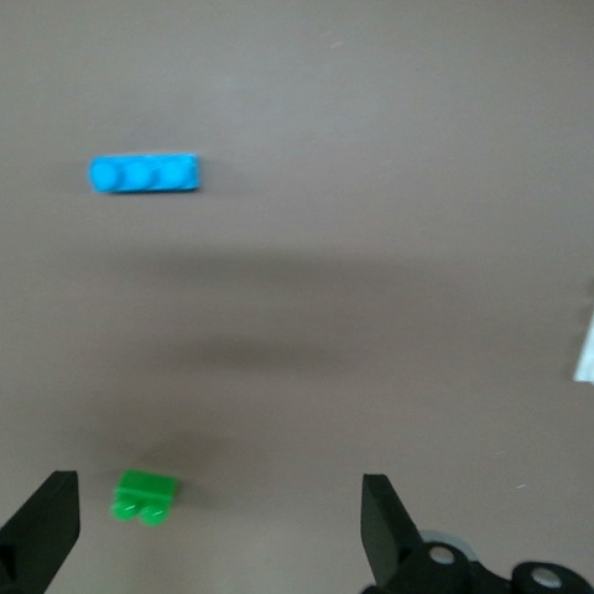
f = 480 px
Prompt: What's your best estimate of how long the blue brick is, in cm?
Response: 10

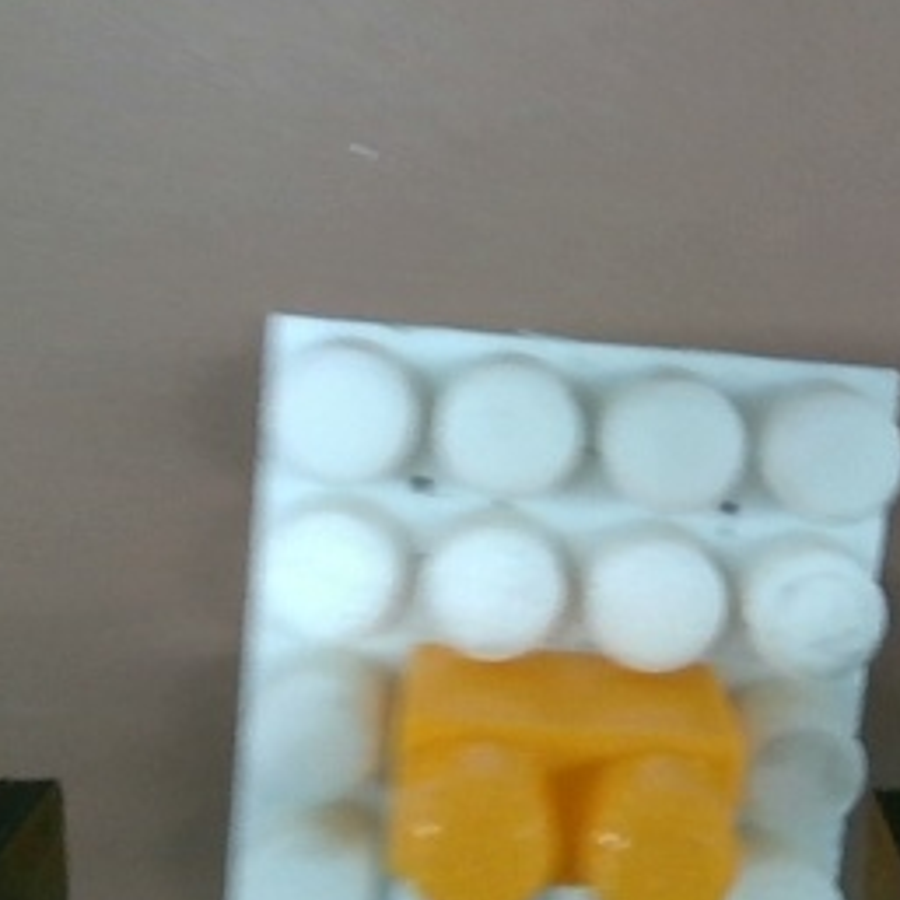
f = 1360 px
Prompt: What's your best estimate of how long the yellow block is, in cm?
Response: 6

